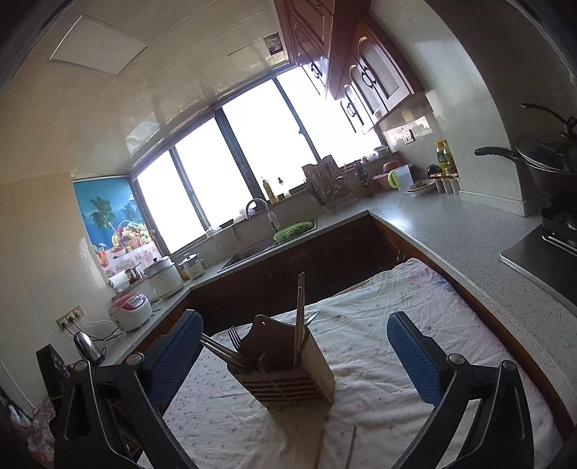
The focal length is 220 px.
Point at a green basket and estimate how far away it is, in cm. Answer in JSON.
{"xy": [293, 232], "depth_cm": 152.5}
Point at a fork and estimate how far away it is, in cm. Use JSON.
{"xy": [237, 339], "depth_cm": 38.8}
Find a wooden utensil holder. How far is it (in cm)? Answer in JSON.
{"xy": [309, 383], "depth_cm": 30.6}
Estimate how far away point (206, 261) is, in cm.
214.7
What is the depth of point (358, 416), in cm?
26.7
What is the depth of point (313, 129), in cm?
191.8
